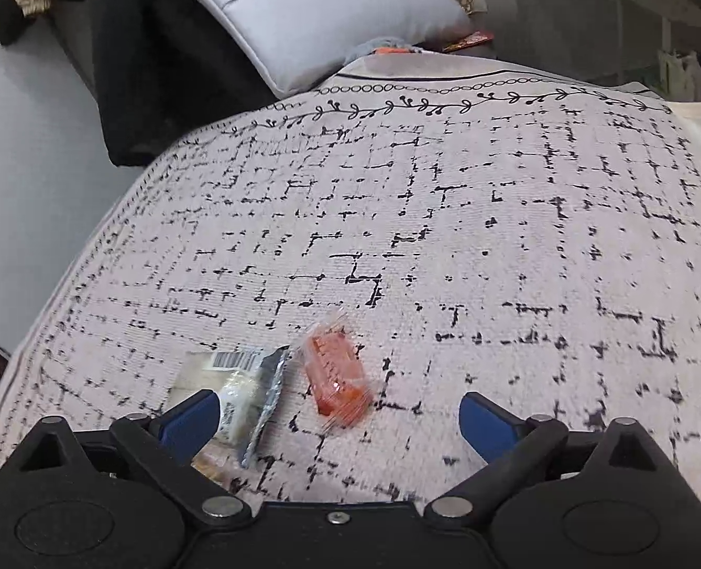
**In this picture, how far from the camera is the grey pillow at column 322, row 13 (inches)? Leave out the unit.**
16.4

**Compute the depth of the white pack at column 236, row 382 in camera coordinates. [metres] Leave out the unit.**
0.198

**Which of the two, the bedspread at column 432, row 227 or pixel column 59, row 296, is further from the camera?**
pixel column 59, row 296

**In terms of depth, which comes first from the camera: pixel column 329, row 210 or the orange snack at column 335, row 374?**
orange snack at column 335, row 374

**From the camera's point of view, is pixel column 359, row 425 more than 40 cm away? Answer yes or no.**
no

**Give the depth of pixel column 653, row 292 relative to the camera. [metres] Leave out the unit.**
0.162

